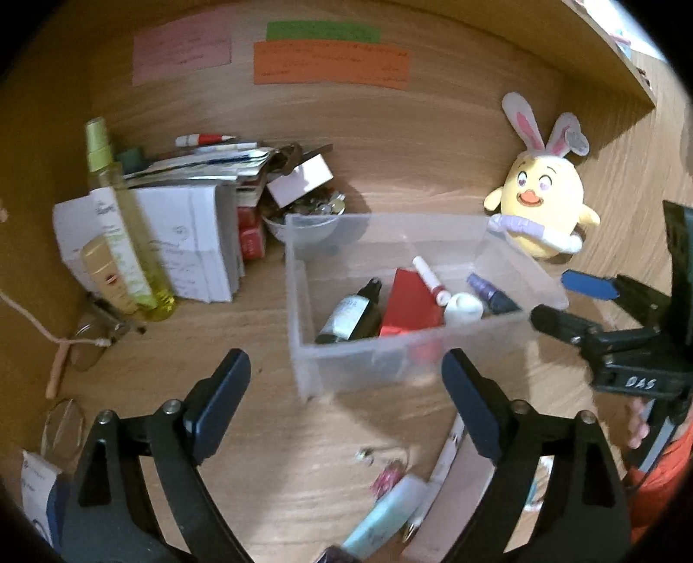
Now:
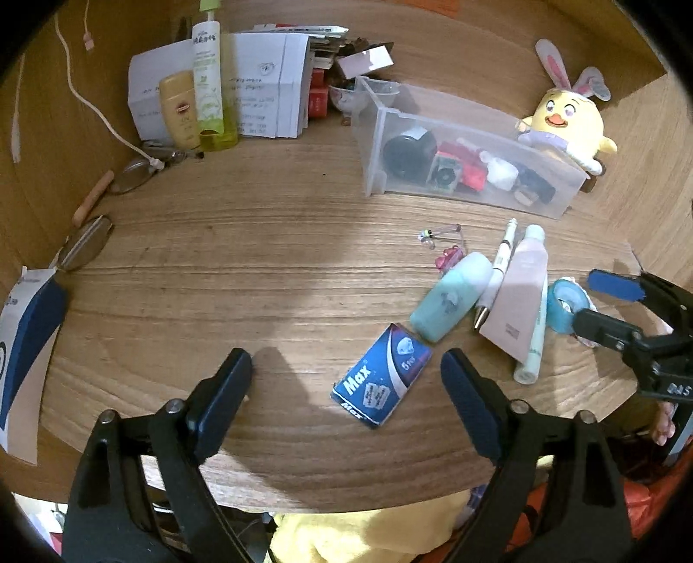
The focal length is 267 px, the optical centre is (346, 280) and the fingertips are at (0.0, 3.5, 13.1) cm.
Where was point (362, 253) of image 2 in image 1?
[300, 482]
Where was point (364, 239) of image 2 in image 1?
[301, 466]
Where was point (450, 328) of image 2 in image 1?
[378, 548]
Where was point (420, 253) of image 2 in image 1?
[357, 473]
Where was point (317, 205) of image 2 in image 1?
[254, 422]
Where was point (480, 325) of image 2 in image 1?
[407, 544]
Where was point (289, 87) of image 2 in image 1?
[208, 254]
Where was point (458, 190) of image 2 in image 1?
[407, 371]
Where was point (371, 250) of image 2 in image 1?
[309, 477]
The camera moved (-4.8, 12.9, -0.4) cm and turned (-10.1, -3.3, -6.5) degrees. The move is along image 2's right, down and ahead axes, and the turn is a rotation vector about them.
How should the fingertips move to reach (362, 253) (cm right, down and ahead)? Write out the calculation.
Same point in image 1: (300, 482)
Lens distortion: too large to triangulate
Depth by eye: about 17.4 cm
Right of the camera = (x - centre x) * depth / focal length = (362 - 346) * 17.4 / 267 = 1.0 cm
Down from the camera = (y - centre y) * depth / focal length = (253 - 280) * 17.4 / 267 = -1.8 cm
From the fingertips = (right, down, depth) - fingertips = (1.0, -1.8, 17.4) - (0.0, 3.5, 13.1) = (1.0, -5.3, 4.3) cm
Between the fingers? no
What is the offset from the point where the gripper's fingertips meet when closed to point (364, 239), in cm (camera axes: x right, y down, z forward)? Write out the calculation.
Same point in image 1: (301, 466)
Lens distortion: too large to triangulate
Depth by eye: about 18.3 cm
Right of the camera = (x - centre x) * depth / focal length = (364 - 346) * 18.3 / 267 = 1.2 cm
Down from the camera = (y - centre y) * depth / focal length = (239 - 280) * 18.3 / 267 = -2.8 cm
From the fingertips = (right, down, depth) - fingertips = (1.2, -2.8, 18.3) - (0.0, 3.5, 13.1) = (1.2, -6.3, 5.2) cm
Between the fingers? no
